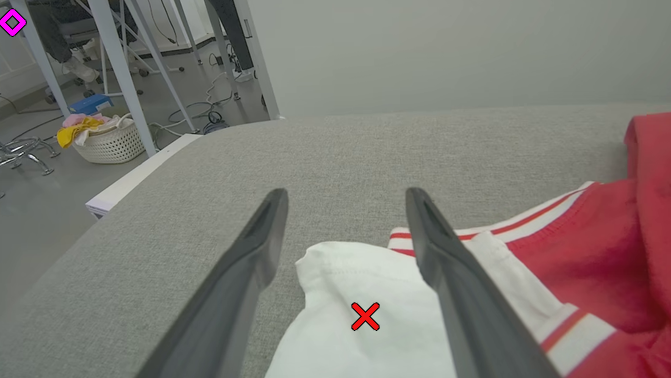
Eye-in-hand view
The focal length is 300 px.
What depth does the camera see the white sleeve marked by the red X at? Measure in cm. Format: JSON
{"value_cm": 14.8}
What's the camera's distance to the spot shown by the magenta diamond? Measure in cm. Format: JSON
{"value_cm": 200.4}
